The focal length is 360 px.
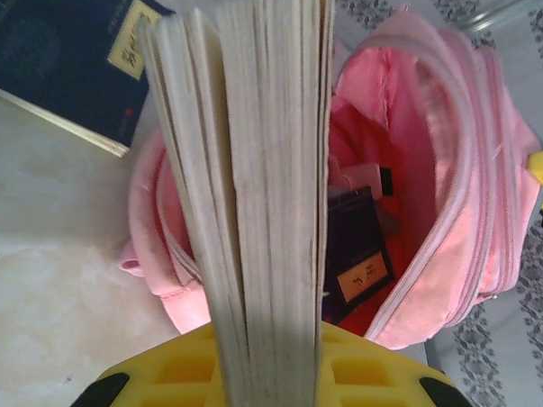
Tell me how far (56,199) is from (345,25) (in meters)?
0.684

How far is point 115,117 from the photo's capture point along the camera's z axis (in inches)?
12.36

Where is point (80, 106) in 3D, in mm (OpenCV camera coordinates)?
(-161, -81, 296)

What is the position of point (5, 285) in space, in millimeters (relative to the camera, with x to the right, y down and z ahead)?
(-182, 56, 239)

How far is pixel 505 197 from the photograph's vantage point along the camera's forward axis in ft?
0.818

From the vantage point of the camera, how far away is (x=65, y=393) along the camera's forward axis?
0.249 metres

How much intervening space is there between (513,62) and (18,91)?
0.852m

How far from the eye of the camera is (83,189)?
0.292 metres

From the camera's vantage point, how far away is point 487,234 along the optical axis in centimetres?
23.4

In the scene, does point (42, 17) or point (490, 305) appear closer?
point (42, 17)

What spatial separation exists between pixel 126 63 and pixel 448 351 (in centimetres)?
80.1

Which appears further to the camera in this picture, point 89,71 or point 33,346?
point 89,71

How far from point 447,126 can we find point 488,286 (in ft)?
0.453

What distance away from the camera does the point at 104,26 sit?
333 millimetres

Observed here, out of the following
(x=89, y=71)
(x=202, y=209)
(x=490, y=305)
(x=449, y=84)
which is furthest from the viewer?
(x=490, y=305)

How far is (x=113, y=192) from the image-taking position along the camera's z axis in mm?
311

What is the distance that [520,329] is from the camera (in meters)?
0.670
